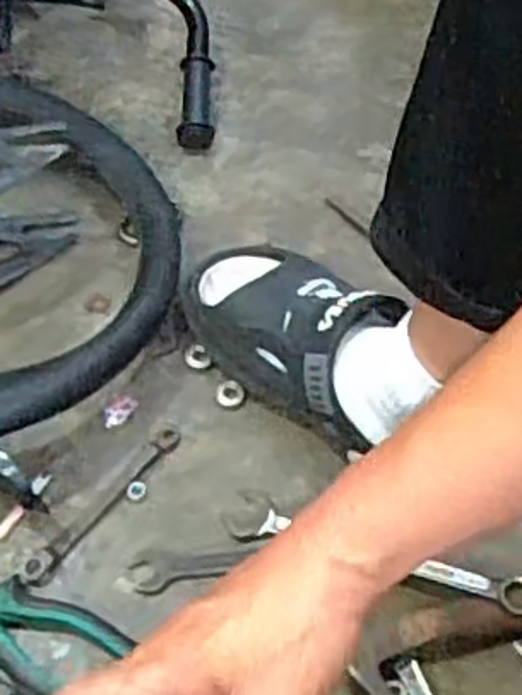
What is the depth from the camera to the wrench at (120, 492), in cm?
68.2
